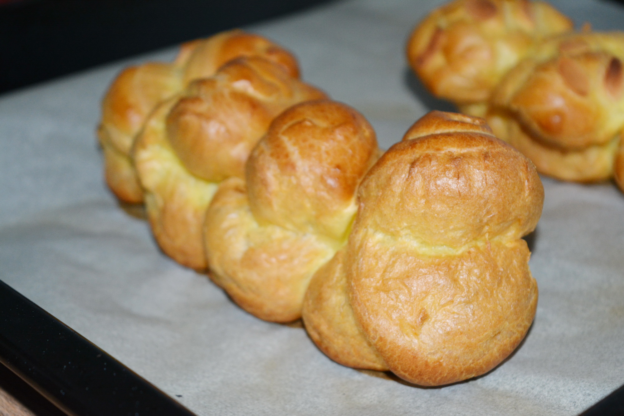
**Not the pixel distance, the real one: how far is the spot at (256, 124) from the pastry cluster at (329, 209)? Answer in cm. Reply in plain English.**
The distance is about 3.8 centimetres.

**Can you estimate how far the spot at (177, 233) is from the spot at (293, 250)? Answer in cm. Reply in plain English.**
Roughly 4.6 centimetres in a straight line.

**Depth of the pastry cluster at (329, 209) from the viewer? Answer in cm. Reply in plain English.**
It's 24.3 centimetres away.

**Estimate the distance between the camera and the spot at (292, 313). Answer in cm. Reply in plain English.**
Depth: 25.8 centimetres.

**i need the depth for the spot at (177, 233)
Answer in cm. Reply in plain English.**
Depth: 28.3 centimetres.

